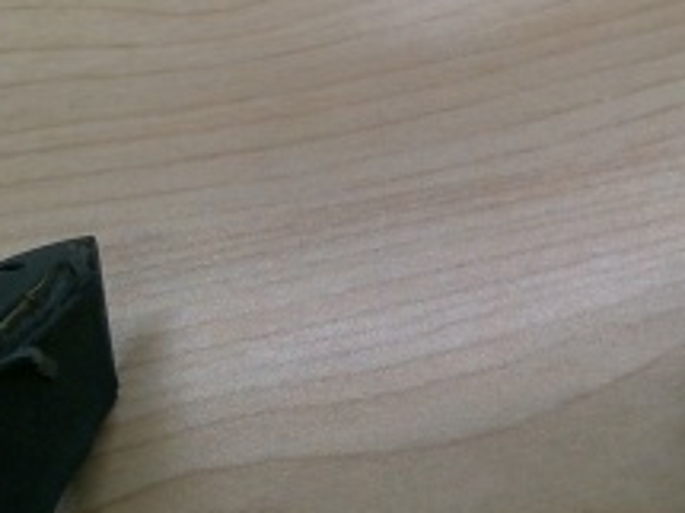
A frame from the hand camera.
[request] If I'm looking through this camera, how far away is the spot at (278, 74), in meters? Format: JSON
[reply] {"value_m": 0.119}
[request] Distance of the spot at (278, 74) relative to the spot at (17, 444), in meters? Format: JSON
[reply] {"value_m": 0.074}
[request] From this vantage point, how far off is the spot at (199, 27), in meters? Format: JSON
[reply] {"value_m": 0.124}
[request] What depth would a depth sensor at the camera report for the spot at (278, 154), in meters? Format: JSON
[reply] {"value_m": 0.112}
[request] I want to know how far the spot at (17, 444) is from the camera. Give it in meters. Format: JSON
[reply] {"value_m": 0.068}
